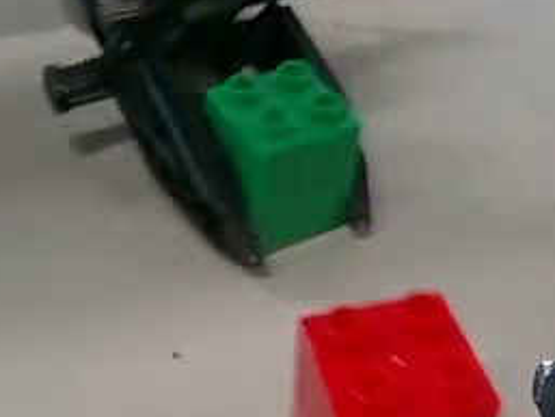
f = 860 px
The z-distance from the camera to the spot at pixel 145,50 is twenty-five centimetres.
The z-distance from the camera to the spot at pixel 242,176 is twenty-three centimetres.
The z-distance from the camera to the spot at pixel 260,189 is twenty-two centimetres.
